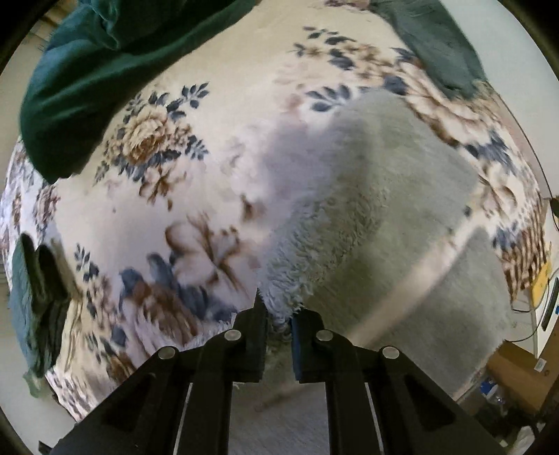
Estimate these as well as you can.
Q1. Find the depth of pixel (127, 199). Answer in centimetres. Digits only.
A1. 22.0

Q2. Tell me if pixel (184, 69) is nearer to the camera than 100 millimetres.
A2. no

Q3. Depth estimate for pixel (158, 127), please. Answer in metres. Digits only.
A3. 0.212

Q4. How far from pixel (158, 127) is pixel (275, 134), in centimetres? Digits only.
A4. 14.5

